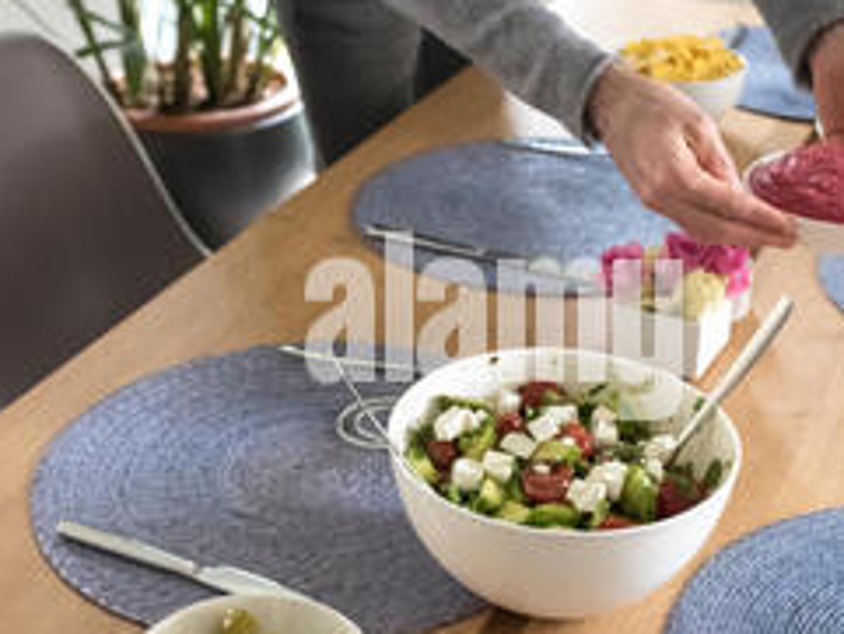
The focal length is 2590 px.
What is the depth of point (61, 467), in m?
1.926
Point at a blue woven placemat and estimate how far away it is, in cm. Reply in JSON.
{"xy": [239, 495], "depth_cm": 190.3}
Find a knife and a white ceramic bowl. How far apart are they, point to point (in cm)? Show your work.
Knife: at (169, 562), depth ≈ 179.9 cm
White ceramic bowl: at (558, 551), depth ≈ 167.9 cm
Gap in the image plane ≈ 26.8 cm
Depth gap = 179.9 − 167.9 = 12.0 cm
Distance = √(gap in the image plane² + depth gap²) = √(26.8² + 12.0²) = 29.4 cm
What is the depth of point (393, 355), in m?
2.093
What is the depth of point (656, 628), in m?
1.763
